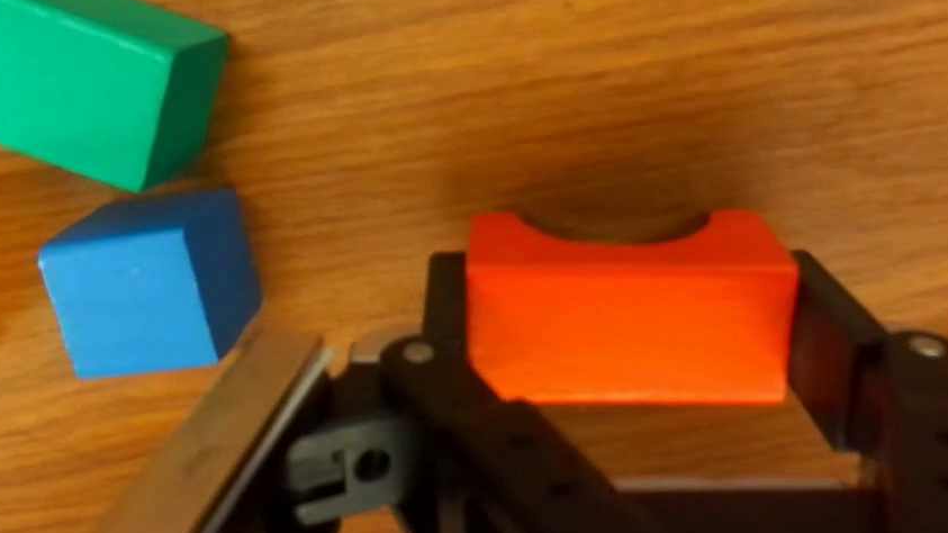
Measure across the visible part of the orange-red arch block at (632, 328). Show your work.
Actual size: about 3.0 cm
Edge pixels: (632, 244), (632, 404)
Apparent size = 404 - 244 = 160 px
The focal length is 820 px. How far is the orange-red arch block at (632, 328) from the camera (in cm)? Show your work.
Depth = focal length * actual size / apparent size = 820 * 3.0 / 160 = 15.4 cm
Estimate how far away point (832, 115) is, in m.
0.172
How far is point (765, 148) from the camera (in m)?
0.175
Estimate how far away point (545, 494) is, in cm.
8.4
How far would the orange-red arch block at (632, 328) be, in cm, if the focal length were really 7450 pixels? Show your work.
Depth = focal length * actual size / apparent size = 7450 * 3.0 / 160 = 139.7 cm
